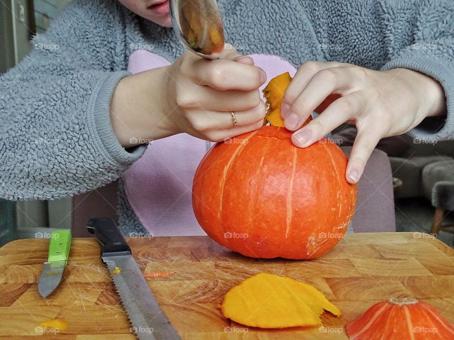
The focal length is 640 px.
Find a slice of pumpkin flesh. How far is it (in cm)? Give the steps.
Location: (275, 303)
Endpoints: (222, 301), (340, 310)
Size in the image = sqrt((340 - 222)^2 + (310 - 301)^2) = 118 px
Physical size ≈ 10.6 cm
Distance = focal length * physical size / size in the image = 640 * 10.6 / 118 = 57.5 cm
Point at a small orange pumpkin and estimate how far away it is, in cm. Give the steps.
Location: (273, 191)
Endpoints: (195, 173), (353, 209)
Size in the image = sqrt((353 - 195)^2 + (209 - 173)^2) = 162 px
Physical size ≈ 16.4 cm
Distance = focal length * physical size / size in the image = 640 * 16.4 / 162 = 64.8 cm
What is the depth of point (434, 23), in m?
0.789
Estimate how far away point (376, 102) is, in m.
0.676
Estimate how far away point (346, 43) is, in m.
0.898
